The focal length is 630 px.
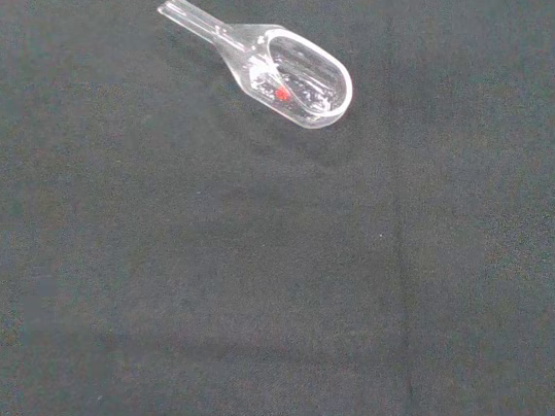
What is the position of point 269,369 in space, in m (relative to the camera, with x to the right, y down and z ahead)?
(-0.003, 0.064, 0.251)

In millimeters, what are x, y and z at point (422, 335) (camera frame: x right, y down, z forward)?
(61, 53, 263)

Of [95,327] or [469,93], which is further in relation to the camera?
[469,93]

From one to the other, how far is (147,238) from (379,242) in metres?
0.10

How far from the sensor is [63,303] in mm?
256

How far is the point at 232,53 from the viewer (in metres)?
0.30

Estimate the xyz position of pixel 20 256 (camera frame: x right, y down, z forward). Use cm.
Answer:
(-10.6, 2.0, 26.3)

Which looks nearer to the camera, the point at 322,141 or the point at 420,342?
the point at 420,342

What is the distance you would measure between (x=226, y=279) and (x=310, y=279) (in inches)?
1.42

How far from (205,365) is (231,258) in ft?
0.15

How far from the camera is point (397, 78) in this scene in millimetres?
323

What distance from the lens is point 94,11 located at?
12.78 inches

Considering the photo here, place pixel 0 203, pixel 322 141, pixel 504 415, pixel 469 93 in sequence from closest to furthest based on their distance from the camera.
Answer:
pixel 504 415, pixel 0 203, pixel 322 141, pixel 469 93

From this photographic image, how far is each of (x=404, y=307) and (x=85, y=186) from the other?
14.8 centimetres

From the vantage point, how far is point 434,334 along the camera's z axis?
0.865 ft

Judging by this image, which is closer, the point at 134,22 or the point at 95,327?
the point at 95,327

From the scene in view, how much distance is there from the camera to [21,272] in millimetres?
260

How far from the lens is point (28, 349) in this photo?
0.810 feet

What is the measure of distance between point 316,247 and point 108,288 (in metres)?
0.09

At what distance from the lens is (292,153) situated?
0.975ft

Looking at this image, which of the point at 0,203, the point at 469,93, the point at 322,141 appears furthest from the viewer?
the point at 469,93

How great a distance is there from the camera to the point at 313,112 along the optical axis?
0.976 feet

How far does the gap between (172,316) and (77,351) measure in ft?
0.12
